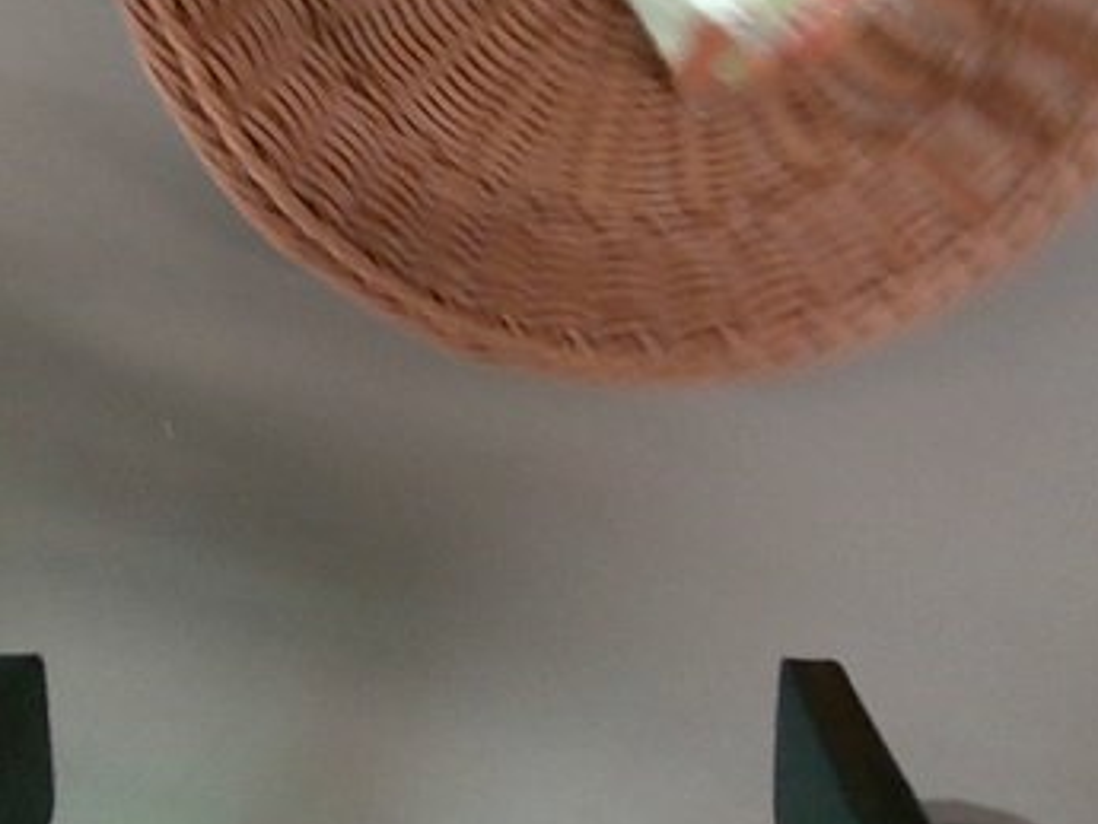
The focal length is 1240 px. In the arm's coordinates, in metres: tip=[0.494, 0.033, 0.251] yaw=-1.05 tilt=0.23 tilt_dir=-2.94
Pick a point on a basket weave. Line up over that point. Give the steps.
Basket weave: pixel (389, 39)
Going straight down, the gripper lands at: (527, 158)
Offset right in the image: about -0.041 m
Offset up in the image: about 0.037 m
Image right, in the arm's axes = (cos(yaw), sin(yaw)) = (cos(-1.05), sin(-1.05)) = (0.498, -0.867)
Image up, in the arm's axes = (-sin(yaw), cos(yaw)) = (0.867, 0.498)
Move = offset right * image right + offset up * image up = -0.041 * (0.498, -0.867) + 0.037 * (0.867, 0.498) = (0.012, 0.054) m
Target = tip + move = (0.494, 0.033) + (0.012, 0.054) = (0.506, 0.087) m
Distance to move = sqrt(0.012^2 + 0.054^2) = 0.055 m
Lined up to begin with (within 0.02 m)? 0.055 >= 0.02, so no
